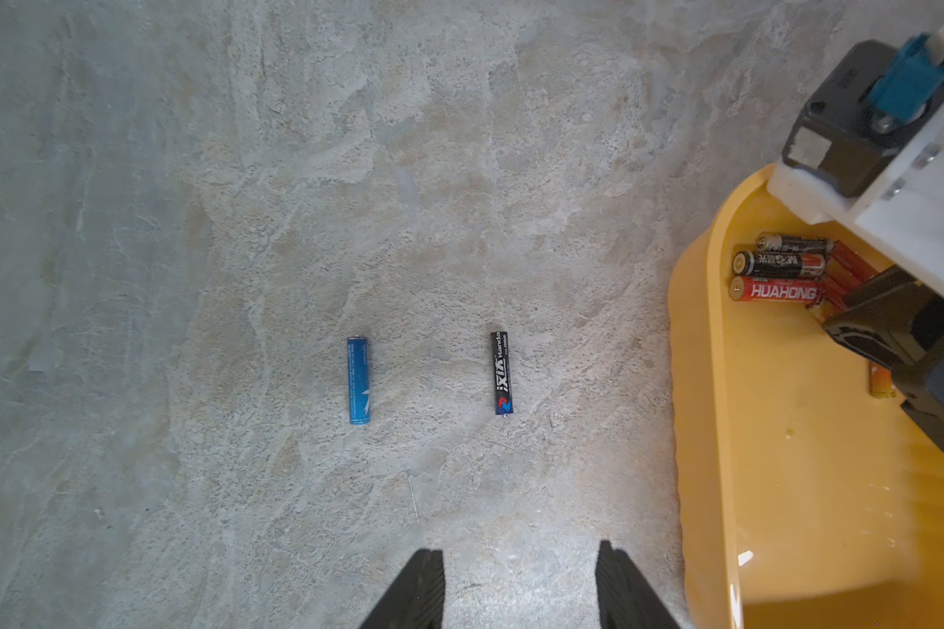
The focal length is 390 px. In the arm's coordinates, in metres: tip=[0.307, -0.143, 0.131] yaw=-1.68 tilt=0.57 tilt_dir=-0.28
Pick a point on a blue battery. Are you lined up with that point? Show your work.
Blue battery: at (356, 343)
Going straight down, the gripper lands at: (503, 456)
Gap right in the image: about -0.075 m
Gap up in the image: about 0.057 m
Image right, in the arm's axes = (cos(yaw), sin(yaw)) = (cos(-1.68), sin(-1.68)) = (-0.109, -0.994)
Image up, in the arm's axes = (-sin(yaw), cos(yaw)) = (0.994, -0.109)
Move = gap right * image right + gap up * image up = -0.075 * (-0.109, -0.994) + 0.057 * (0.994, -0.109) = (0.065, 0.068) m
New position = tip + move = (0.307, -0.143) + (0.065, 0.068) = (0.372, -0.075) m
Distance to move = sqrt(0.065^2 + 0.068^2) = 0.094 m
Lined up (within 0.02 m)? 0.094 >= 0.02, so no
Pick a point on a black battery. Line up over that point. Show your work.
Black battery: at (501, 367)
Going straight down, the gripper lands at: (503, 456)
Gap right in the image: about -0.001 m
Gap up in the image: about 0.045 m
Image right, in the arm's axes = (cos(yaw), sin(yaw)) = (cos(-1.68), sin(-1.68)) = (-0.109, -0.994)
Image up, in the arm's axes = (-sin(yaw), cos(yaw)) = (0.994, -0.109)
Move = gap right * image right + gap up * image up = -0.001 * (-0.109, -0.994) + 0.045 * (0.994, -0.109) = (0.045, -0.004) m
New position = tip + move = (0.307, -0.143) + (0.045, -0.004) = (0.352, -0.147) m
Distance to move = sqrt(0.045^2 + (-0.004)^2) = 0.045 m
Lined up before moving (within 0.02 m)? 0.045 >= 0.02, so no
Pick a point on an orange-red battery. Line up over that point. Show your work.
Orange-red battery: at (748, 289)
Going straight down, the gripper lands at: (503, 456)
Gap right in the image: about 0.138 m
Gap up in the image: about 0.087 m
Image right, in the arm's axes = (cos(yaw), sin(yaw)) = (cos(-1.68), sin(-1.68)) = (-0.109, -0.994)
Image up, in the arm's axes = (-sin(yaw), cos(yaw)) = (0.994, -0.109)
Move = gap right * image right + gap up * image up = 0.138 * (-0.109, -0.994) + 0.087 * (0.994, -0.109) = (0.071, -0.147) m
New position = tip + move = (0.307, -0.143) + (0.071, -0.147) = (0.378, -0.290) m
Distance to move = sqrt(0.071^2 + (-0.147)^2) = 0.163 m
Lined up before moving (within 0.02 m)? 0.163 >= 0.02, so no
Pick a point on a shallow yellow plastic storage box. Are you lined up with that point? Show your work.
Shallow yellow plastic storage box: at (862, 561)
Going straight down, the gripper lands at: (503, 456)
Gap right in the image: about 0.207 m
Gap up in the image: about -0.059 m
Image right, in the arm's axes = (cos(yaw), sin(yaw)) = (cos(-1.68), sin(-1.68)) = (-0.109, -0.994)
Image up, in the arm's axes = (-sin(yaw), cos(yaw)) = (0.994, -0.109)
Move = gap right * image right + gap up * image up = 0.207 * (-0.109, -0.994) + (-0.059) * (0.994, -0.109) = (-0.081, -0.199) m
New position = tip + move = (0.307, -0.143) + (-0.081, -0.199) = (0.226, -0.342) m
Distance to move = sqrt((-0.081)^2 + (-0.199)^2) = 0.215 m
Lined up (within 0.02 m)? 0.215 >= 0.02, so no
